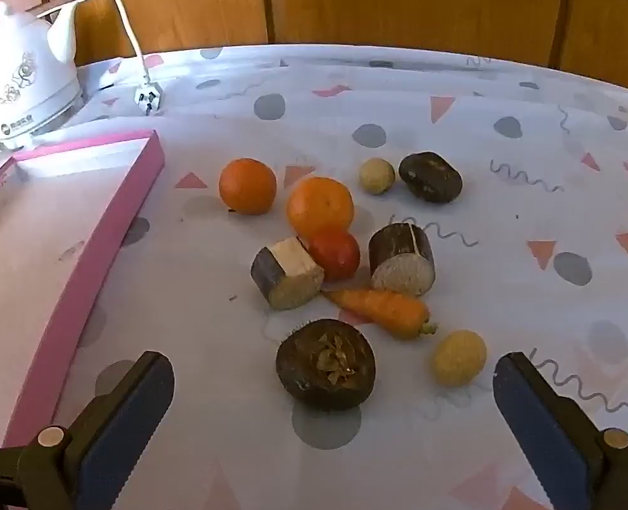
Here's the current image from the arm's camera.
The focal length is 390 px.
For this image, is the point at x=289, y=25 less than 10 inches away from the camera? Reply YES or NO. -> NO
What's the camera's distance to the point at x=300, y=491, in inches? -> The depth of the point at x=300, y=491 is 5.5 inches.
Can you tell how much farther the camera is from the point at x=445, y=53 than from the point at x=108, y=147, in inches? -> The depth gap between the point at x=108, y=147 and the farther point at x=445, y=53 is 4.7 inches.
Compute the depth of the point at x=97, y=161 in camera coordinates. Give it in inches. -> The photo places the point at x=97, y=161 at a depth of 12.1 inches.
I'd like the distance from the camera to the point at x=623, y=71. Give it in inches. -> The depth of the point at x=623, y=71 is 15.0 inches.
